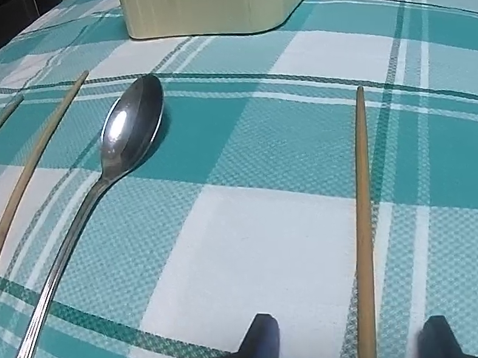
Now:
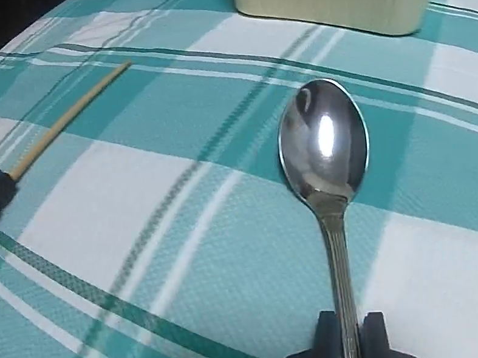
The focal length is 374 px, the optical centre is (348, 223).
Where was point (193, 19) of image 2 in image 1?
[94, 50]
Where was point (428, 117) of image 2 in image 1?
[264, 98]
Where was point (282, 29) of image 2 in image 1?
[162, 46]
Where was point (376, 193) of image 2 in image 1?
[195, 170]
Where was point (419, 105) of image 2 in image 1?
[259, 89]
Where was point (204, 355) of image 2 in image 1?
[54, 315]
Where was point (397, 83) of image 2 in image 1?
[243, 74]
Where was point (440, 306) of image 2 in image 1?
[234, 260]
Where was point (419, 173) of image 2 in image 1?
[240, 148]
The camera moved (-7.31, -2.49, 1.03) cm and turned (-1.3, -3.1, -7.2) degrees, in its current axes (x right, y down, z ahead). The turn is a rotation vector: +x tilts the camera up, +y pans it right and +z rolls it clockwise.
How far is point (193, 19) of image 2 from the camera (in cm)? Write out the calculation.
Match in image 1: (94, 50)
Lens distortion: too large to triangulate
Estimated depth ~ 26.5 cm
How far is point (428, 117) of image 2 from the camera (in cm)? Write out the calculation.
Match in image 1: (264, 98)
Lens distortion: too large to triangulate
Estimated depth ~ 19.9 cm
